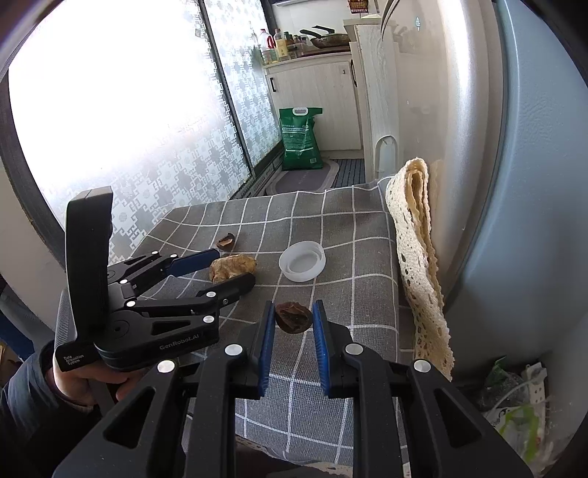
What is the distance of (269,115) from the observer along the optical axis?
4.363ft

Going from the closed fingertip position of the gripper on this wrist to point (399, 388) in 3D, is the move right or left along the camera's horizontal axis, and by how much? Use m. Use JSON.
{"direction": "right", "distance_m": 0.036}

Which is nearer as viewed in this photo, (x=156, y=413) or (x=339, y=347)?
(x=156, y=413)

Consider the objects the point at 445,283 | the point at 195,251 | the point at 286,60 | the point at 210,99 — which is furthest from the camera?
the point at 286,60

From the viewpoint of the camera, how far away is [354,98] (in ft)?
3.58

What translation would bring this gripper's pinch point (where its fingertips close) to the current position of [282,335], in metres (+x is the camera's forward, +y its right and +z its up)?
(0.018, -0.009, -0.023)

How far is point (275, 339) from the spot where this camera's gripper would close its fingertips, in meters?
0.03

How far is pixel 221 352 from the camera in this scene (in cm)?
7.5

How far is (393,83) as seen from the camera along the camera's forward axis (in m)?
0.35

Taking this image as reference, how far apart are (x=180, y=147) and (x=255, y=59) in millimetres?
950

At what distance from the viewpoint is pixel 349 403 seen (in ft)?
0.33

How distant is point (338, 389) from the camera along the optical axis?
0.212 ft

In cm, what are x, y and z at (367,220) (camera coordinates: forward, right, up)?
(20.7, 7.1, 2.6)

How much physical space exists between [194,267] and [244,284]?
6.6cm

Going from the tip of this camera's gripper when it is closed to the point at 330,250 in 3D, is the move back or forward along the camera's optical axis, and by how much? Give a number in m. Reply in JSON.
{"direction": "forward", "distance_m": 0.073}

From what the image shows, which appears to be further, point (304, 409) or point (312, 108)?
point (312, 108)

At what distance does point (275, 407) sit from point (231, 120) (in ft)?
3.68

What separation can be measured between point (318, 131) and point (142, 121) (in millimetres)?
1090

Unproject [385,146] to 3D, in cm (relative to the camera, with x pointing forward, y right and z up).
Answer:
(47.9, 22.3, 24.7)

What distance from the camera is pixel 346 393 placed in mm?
64

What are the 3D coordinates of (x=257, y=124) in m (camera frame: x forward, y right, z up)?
(1.208, -0.221, 0.746)

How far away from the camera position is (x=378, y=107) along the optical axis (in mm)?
418

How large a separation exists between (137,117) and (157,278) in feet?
2.06

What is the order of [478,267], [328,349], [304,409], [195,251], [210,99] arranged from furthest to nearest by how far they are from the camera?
[210,99] > [195,251] > [478,267] > [304,409] > [328,349]

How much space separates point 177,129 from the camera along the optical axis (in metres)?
0.65

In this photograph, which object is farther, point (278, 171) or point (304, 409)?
point (278, 171)

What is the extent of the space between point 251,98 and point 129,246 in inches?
42.29
